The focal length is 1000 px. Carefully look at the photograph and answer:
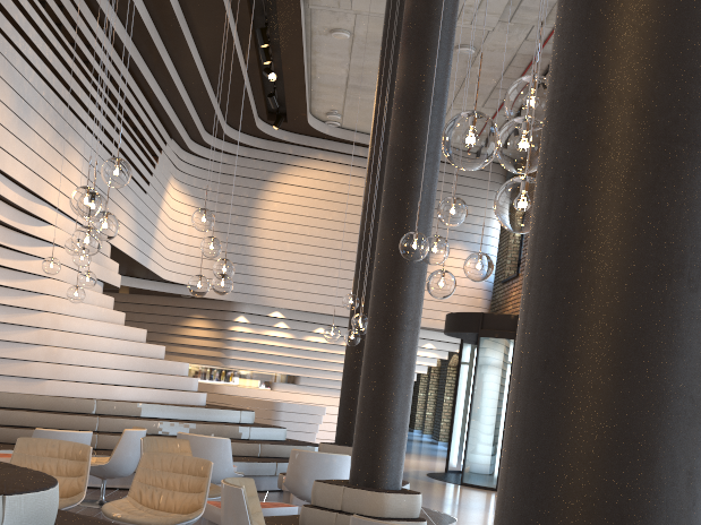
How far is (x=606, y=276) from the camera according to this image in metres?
1.56

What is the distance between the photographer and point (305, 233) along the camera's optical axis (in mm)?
19411

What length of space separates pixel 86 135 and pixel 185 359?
8968 millimetres

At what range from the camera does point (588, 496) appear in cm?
152

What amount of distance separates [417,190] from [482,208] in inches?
535

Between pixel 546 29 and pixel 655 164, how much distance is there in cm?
1219

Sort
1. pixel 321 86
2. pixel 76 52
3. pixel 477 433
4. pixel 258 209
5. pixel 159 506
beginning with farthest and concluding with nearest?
pixel 258 209, pixel 321 86, pixel 477 433, pixel 76 52, pixel 159 506

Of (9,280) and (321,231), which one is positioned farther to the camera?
(321,231)

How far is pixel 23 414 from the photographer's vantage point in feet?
33.9

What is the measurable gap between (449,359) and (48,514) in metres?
24.4

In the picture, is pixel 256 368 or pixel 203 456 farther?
pixel 256 368

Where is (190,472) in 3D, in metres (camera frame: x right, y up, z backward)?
(-1.13, -1.48, -6.93)

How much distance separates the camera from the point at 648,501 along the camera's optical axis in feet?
4.92

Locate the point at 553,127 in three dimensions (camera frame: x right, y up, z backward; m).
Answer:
(0.33, 0.22, -1.71)

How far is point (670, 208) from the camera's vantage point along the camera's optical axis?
1.55 m

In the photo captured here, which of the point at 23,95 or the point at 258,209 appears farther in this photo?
the point at 258,209

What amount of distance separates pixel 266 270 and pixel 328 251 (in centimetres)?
128

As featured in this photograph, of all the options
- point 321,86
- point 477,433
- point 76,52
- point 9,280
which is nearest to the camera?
point 9,280

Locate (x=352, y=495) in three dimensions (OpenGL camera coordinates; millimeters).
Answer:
(17, -1565, -6610)

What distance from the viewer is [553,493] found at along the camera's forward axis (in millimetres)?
1547

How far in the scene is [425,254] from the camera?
5.64m

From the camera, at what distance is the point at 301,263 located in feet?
63.6

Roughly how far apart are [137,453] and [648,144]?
323 inches
